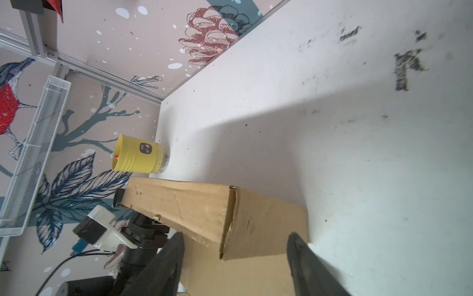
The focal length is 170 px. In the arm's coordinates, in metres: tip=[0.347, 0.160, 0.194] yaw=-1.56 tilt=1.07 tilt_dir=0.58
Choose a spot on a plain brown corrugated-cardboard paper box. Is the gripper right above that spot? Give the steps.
Plain brown corrugated-cardboard paper box: pixel (242, 223)
Where the gripper would land: (332, 224)
Gap right in the image ≈ -0.025 m
Gap up in the image ≈ 0.006 m
Image right, in the arm's axes = (cos(yaw), sin(yaw)) = (cos(-1.56), sin(-1.56)) = (0.011, -1.000)
Image up, in the arm's axes = (-sin(yaw), cos(yaw)) = (1.000, 0.011)
Move = gap right × image right + gap up × image up = -0.025 × (0.011, -1.000) + 0.006 × (1.000, 0.011) = (0.006, 0.025) m
New position = tip + move = (0.347, 0.160) + (0.006, 0.025) = (0.353, 0.185) m
Distance to move = √(0.006² + 0.025²) = 0.026 m
Lined up (within 0.02 m)? 0.026 ≥ 0.02, so no
